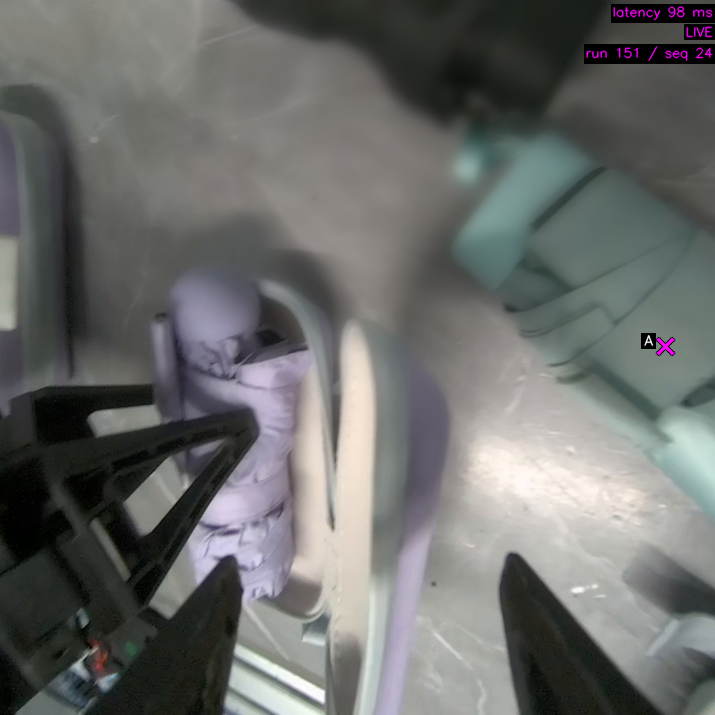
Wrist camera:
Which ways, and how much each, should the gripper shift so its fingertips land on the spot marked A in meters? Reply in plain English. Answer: The arm brings its fingertips to the spot marked A by translating the gripper 0.094 metres to the right, 0.033 metres up and 0.050 metres forward.
